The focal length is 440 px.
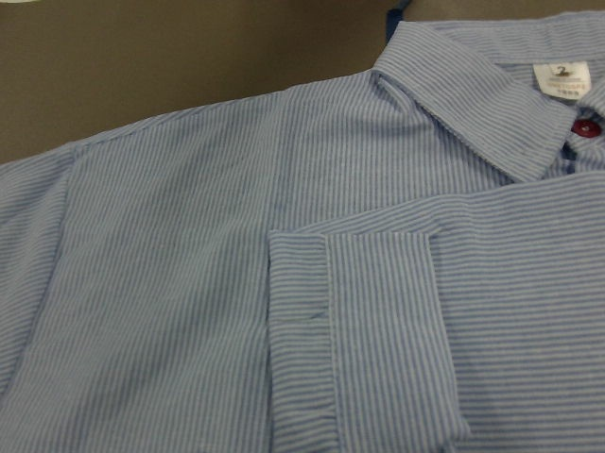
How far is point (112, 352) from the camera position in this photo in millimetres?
190

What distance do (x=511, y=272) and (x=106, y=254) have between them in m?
0.186

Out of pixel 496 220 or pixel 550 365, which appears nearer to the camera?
pixel 550 365

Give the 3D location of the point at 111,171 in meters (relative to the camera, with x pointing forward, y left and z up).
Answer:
(0.242, 0.106, 0.030)

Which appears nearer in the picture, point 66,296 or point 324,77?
point 66,296

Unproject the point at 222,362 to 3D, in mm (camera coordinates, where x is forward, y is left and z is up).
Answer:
(179, 33, -56)

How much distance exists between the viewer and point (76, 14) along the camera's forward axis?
32.6 cm

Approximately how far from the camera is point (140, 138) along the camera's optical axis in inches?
9.77

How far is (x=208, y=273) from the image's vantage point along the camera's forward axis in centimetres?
19.9

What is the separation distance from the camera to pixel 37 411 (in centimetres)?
18.3

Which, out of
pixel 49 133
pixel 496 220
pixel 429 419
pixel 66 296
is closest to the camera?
pixel 429 419

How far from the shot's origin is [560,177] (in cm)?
18.8

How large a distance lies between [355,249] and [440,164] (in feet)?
0.202

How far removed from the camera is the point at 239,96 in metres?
0.256

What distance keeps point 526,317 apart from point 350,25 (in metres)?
0.197

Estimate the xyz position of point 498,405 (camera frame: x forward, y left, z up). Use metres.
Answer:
(0.153, -0.068, -0.063)

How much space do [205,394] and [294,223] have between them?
8.3 centimetres

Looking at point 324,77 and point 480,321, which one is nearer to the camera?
point 480,321

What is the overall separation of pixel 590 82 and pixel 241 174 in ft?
0.594

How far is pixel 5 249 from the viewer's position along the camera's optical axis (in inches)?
8.96

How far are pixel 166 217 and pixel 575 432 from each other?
0.629 ft

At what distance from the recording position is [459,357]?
16.4cm

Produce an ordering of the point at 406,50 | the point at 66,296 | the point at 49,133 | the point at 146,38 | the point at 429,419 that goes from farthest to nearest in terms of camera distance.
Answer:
the point at 146,38
the point at 49,133
the point at 406,50
the point at 66,296
the point at 429,419
